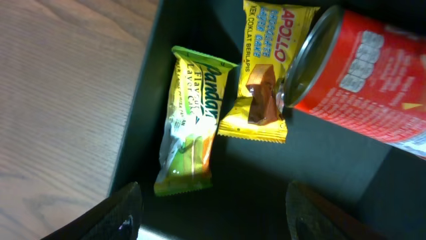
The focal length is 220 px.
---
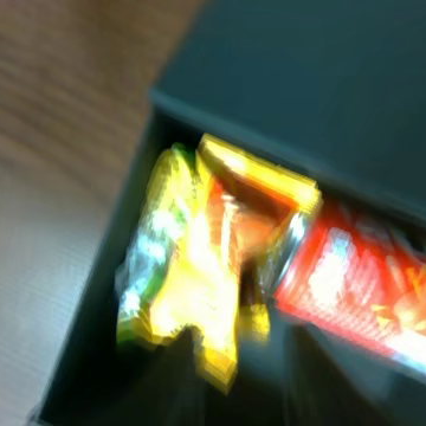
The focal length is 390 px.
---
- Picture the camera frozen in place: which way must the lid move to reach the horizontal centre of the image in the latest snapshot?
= left
